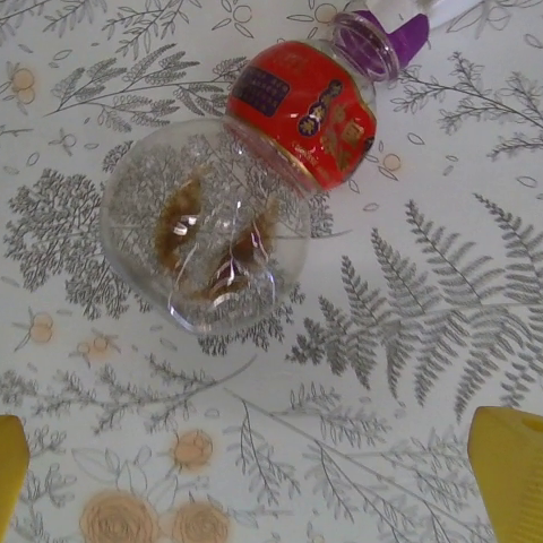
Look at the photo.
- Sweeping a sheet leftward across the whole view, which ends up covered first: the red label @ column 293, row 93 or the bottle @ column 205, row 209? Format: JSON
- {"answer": "the red label"}
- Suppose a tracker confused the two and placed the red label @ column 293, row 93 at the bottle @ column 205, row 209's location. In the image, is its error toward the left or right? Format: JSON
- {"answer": "left"}
